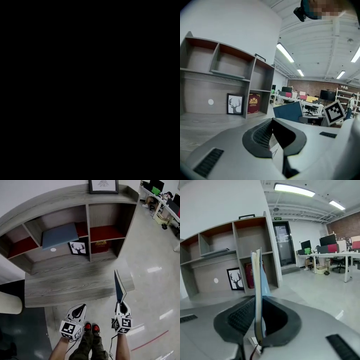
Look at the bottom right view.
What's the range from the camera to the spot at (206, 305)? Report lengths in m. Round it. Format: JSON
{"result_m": 0.32}
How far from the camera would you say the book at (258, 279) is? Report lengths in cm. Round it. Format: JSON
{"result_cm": 11}
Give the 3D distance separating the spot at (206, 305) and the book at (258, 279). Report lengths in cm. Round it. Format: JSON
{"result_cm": 52}
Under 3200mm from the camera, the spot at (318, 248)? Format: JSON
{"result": true}
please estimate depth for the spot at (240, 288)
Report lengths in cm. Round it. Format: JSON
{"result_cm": 55}
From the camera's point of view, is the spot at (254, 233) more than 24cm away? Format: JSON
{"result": true}
